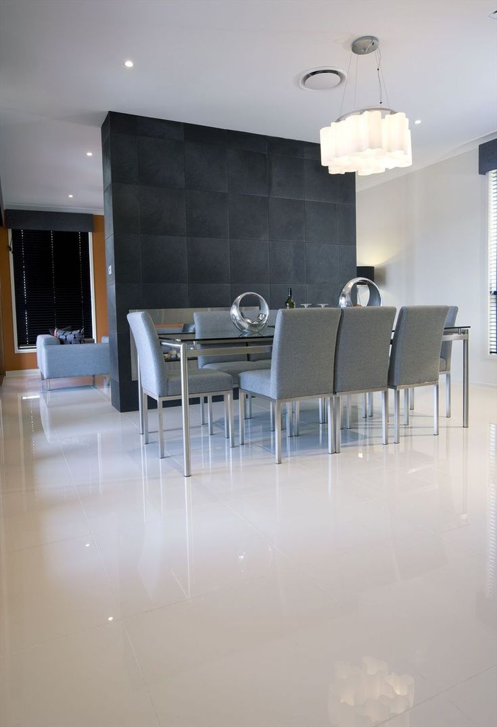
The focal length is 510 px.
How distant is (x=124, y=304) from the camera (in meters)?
4.64

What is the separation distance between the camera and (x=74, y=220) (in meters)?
8.46

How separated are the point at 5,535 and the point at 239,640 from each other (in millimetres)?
1210

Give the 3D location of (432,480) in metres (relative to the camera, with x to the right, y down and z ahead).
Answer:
(0.93, 0.59, 2.59)

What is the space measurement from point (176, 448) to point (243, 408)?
52 centimetres

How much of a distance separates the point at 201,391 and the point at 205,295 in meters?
2.08

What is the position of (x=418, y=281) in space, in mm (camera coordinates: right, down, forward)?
(2207, -1064, 6621)

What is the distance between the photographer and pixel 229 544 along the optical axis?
1916 millimetres

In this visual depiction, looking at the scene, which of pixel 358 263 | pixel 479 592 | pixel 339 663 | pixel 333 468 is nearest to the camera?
pixel 339 663

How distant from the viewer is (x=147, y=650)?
4.33 ft

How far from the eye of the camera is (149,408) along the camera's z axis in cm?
488

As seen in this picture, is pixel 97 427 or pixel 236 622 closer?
pixel 236 622

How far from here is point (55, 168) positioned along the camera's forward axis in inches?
245

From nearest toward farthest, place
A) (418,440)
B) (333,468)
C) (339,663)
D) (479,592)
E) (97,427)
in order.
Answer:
(339,663) → (479,592) → (333,468) → (418,440) → (97,427)

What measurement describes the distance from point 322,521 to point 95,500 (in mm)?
1088

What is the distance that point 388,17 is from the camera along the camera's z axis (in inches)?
123

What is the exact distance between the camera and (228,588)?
160cm

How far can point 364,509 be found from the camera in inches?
87.7

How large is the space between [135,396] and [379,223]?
14.5 ft

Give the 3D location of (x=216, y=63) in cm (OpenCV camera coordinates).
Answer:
(-23, -214, 363)

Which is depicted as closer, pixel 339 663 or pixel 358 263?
pixel 339 663

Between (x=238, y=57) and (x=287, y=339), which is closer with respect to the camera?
(x=287, y=339)

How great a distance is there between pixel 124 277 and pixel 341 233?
2603 millimetres
